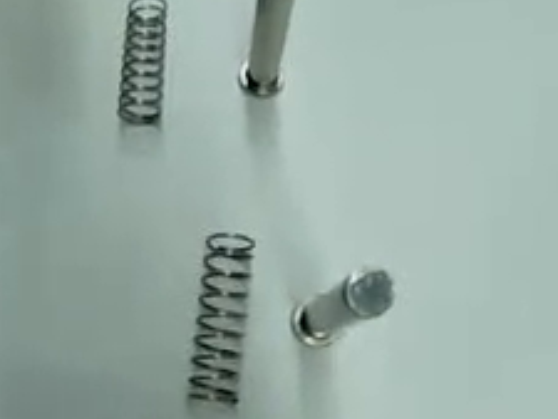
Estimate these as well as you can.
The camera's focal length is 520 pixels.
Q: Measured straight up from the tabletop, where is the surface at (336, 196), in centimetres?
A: 0.0 cm
